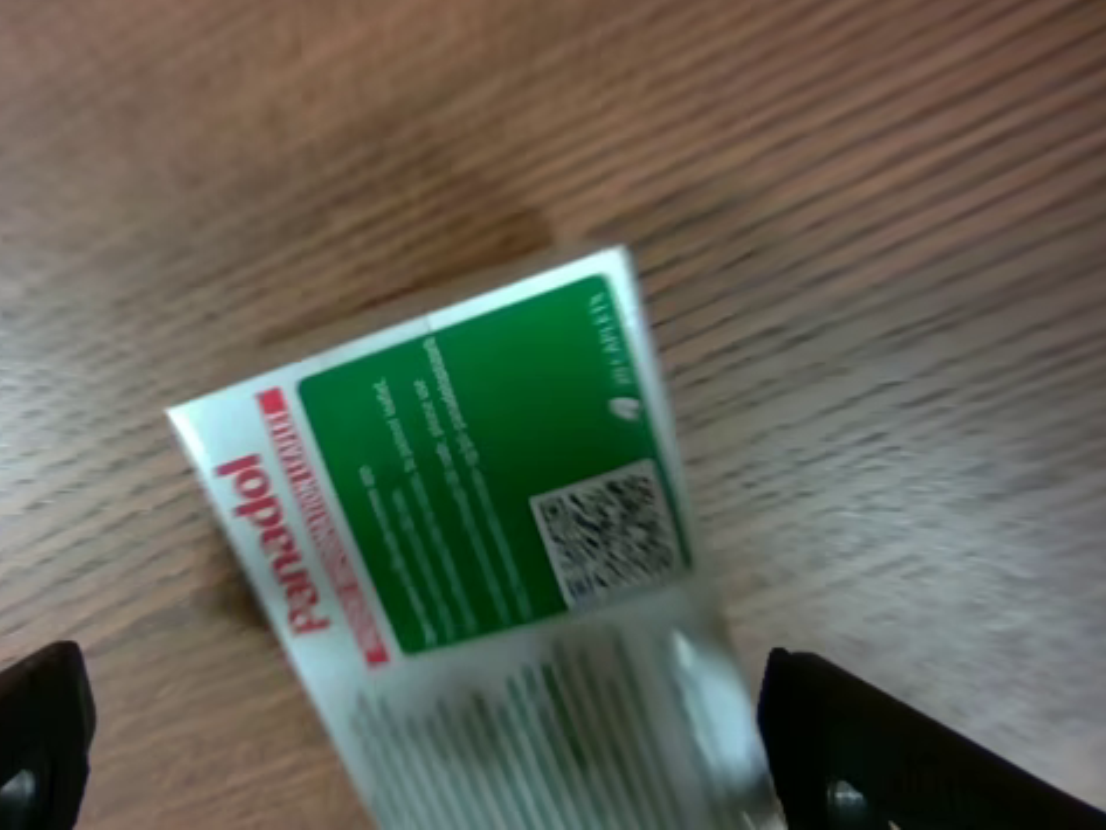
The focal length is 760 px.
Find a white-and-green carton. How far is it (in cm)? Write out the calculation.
Pixel: (443, 475)
Edges: (290, 659), (694, 532)
Size in the image = sqrt((694 - 290)^2 + (659 - 532)^2) = 423 px
Real size: about 4.8 cm
Distance = focal length * real size / size in the image = 760 * 4.8 / 423 = 8.6 cm
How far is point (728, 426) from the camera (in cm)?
10.9
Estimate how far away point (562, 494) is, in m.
0.081
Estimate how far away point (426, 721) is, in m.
0.089
